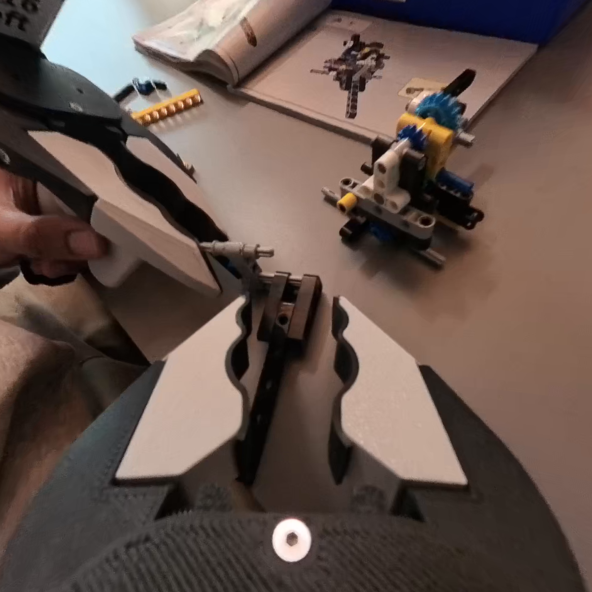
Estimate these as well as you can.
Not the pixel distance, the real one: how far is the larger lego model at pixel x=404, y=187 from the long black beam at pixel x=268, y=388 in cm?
11.3

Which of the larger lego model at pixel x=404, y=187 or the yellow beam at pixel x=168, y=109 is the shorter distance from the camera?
larger lego model

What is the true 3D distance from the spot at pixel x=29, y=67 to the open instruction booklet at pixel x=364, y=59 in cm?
22.7

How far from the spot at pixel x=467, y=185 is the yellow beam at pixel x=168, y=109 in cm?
26.7

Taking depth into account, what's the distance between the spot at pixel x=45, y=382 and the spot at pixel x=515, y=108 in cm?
32.9

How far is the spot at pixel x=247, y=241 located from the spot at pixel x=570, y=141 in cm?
19.9

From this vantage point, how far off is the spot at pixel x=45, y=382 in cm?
16.6

